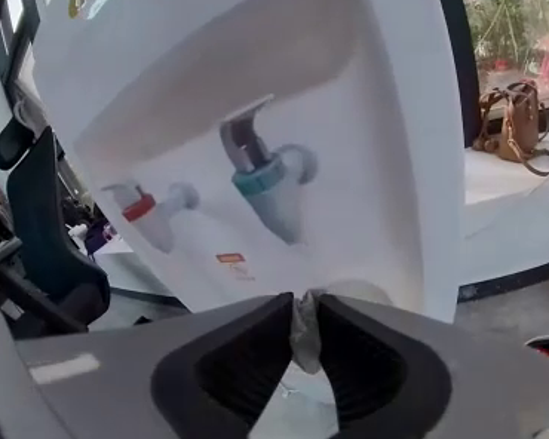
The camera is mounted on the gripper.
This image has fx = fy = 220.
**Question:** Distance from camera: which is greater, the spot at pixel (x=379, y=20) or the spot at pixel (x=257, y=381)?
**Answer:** the spot at pixel (x=257, y=381)

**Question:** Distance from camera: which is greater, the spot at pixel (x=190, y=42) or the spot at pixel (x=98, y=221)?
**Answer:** the spot at pixel (x=98, y=221)

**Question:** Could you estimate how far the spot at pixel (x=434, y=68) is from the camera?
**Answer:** approximately 64 millimeters

